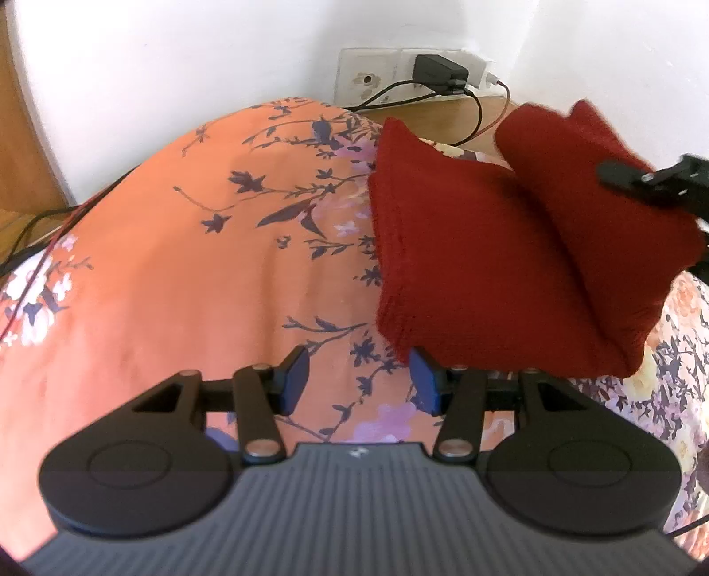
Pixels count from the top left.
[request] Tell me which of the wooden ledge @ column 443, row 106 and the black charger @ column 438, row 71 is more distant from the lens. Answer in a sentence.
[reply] It's the wooden ledge.
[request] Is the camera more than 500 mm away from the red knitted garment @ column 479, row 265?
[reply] No.
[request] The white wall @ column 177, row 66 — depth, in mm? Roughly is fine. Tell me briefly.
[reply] Somewhere near 220 mm.
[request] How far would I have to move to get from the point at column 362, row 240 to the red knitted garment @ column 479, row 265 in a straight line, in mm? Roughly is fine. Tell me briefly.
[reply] Around 95 mm, point to point.
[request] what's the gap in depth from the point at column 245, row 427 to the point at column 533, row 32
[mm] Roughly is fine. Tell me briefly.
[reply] 373 mm farther.
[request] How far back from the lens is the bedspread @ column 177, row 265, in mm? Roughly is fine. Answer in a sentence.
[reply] The depth is 220 mm.
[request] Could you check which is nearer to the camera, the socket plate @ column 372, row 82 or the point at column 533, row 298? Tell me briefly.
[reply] The point at column 533, row 298, I think.
